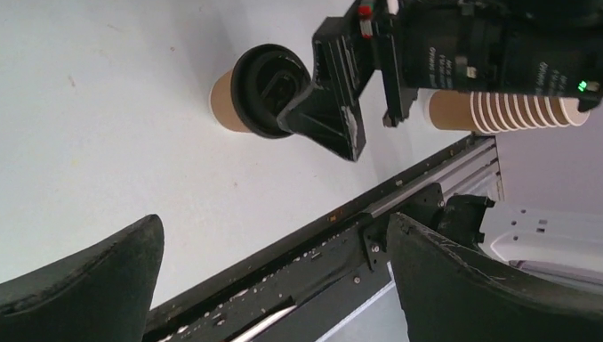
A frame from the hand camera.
* **the surface at [180, 233] compared to the cup at [242, 100], nearer:** The cup at [242, 100].
* **the surface at [53, 183] depth (from camera):** 33.0 centimeters.
* **the surface at [535, 90] camera depth:** 22.3 centimeters.
* **the surface at [461, 274] z-depth:** 9.1 centimeters.
* **estimated depth of the surface at [4, 317]:** 6.0 centimeters.
* **the surface at [302, 4] depth (from camera):** 49.8 centimeters.
